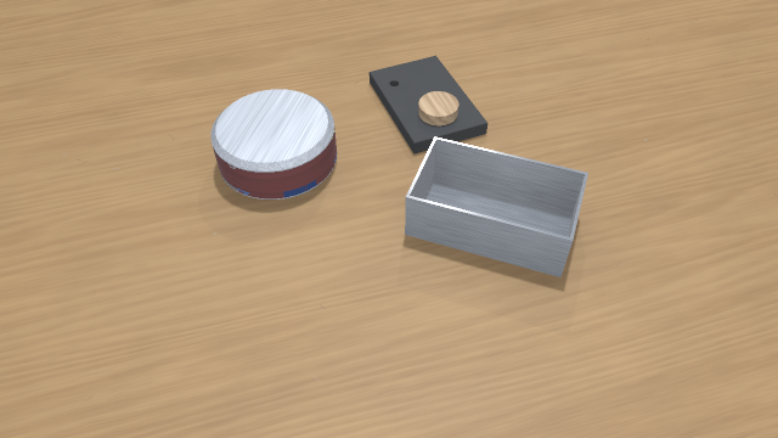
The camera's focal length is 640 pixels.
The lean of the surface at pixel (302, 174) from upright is 0°.
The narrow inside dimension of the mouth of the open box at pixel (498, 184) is 5.5 cm.
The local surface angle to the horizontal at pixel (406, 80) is 0°.
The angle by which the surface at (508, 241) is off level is 90°.
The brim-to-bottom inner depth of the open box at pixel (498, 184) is 3.4 cm.
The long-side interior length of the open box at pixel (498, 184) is 9.8 cm.
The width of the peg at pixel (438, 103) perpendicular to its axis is 3.0 cm.
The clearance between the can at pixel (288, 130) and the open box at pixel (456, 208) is 6.7 cm.
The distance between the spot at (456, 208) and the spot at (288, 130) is 13.1 cm.
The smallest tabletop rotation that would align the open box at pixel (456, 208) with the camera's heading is 69°.
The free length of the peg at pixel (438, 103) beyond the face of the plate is 0.9 cm.
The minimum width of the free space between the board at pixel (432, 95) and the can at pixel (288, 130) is 5.1 cm.
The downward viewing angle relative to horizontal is 49°.
